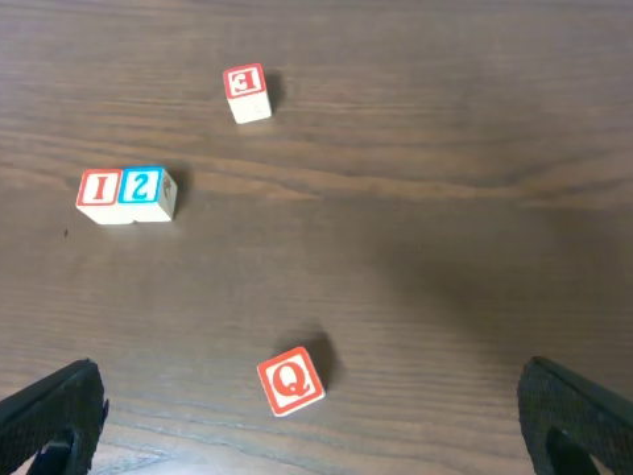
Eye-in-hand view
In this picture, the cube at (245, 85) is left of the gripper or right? left
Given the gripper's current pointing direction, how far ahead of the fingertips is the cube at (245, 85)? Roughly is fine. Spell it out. twenty-seven centimetres
